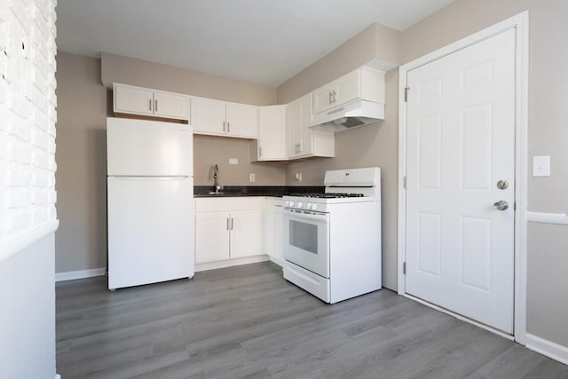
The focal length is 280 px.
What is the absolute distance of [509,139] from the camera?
1.85 meters

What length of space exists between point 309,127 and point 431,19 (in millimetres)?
1490

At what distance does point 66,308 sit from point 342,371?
7.41ft

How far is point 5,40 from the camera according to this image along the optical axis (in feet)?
2.54

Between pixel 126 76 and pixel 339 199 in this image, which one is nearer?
pixel 339 199

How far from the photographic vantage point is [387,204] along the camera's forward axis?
272 cm

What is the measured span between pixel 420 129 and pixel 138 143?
263 centimetres

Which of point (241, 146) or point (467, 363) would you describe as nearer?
point (467, 363)

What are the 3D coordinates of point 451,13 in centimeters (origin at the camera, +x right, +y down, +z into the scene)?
(132, -138, 219)

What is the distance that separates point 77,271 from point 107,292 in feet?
2.45

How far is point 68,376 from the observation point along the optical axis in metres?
1.47

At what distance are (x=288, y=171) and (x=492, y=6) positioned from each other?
9.62 ft

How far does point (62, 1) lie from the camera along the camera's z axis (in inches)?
87.8

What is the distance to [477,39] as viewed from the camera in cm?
202

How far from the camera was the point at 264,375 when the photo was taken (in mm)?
1495

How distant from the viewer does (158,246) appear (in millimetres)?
2828

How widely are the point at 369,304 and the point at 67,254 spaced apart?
3.20 m

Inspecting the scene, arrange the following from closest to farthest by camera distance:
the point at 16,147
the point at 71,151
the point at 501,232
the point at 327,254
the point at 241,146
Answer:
the point at 16,147 → the point at 501,232 → the point at 327,254 → the point at 71,151 → the point at 241,146

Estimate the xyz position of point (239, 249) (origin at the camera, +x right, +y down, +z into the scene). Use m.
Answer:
(-0.55, 0.74, 3.43)

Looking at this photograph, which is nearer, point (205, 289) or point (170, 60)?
point (205, 289)

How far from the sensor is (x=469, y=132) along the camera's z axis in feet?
6.82

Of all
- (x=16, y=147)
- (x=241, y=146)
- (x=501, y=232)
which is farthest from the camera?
(x=241, y=146)

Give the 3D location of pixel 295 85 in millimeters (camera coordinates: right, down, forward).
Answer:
(151, -1412, 3785)
